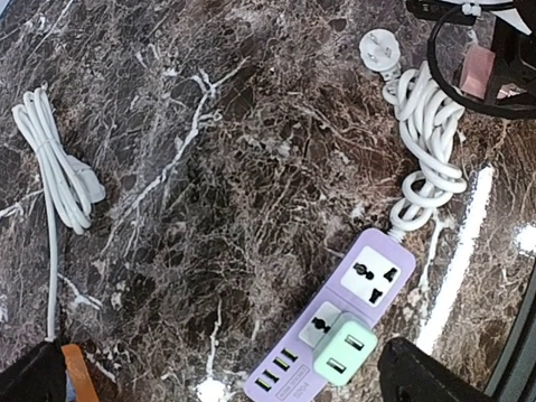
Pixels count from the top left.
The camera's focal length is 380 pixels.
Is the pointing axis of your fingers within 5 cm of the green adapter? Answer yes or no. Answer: no
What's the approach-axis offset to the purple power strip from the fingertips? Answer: about 13.6 cm
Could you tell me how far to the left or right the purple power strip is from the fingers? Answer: right 10.8 cm
